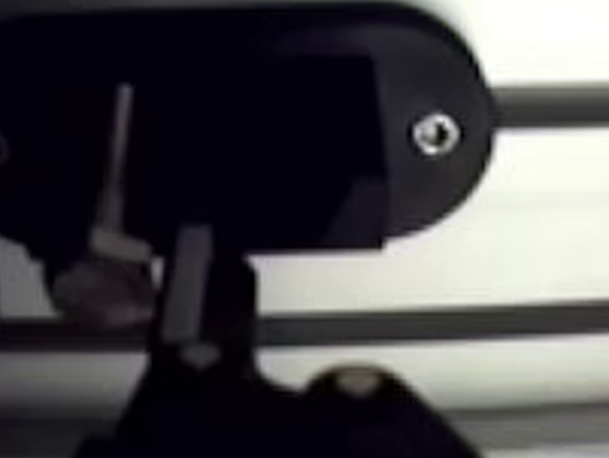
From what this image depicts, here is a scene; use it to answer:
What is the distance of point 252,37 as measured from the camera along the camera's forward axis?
0.664 ft

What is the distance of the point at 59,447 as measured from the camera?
9.96 inches

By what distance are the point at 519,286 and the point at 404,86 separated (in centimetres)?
5.7

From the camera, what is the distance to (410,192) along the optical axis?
212 mm

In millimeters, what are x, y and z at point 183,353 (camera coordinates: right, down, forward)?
(-14, 15, 136)

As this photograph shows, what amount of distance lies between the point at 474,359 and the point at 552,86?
0.062 meters

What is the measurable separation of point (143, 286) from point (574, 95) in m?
0.097

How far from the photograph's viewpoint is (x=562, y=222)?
0.757ft

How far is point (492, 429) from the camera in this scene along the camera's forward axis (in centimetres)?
25.4

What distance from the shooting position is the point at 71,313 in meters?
0.174

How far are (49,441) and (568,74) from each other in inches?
5.39

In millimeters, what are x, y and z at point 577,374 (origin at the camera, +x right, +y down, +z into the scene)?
(60, 32, 251)

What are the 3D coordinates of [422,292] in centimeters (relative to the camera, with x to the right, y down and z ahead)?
(2.4, 1.3, 23.8)

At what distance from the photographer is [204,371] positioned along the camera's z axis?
0.438 ft

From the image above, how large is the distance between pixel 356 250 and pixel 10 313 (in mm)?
85

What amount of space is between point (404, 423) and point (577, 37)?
0.360 feet

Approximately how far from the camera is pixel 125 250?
17.1 centimetres

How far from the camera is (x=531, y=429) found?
9.99 inches

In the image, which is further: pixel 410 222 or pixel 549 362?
pixel 549 362
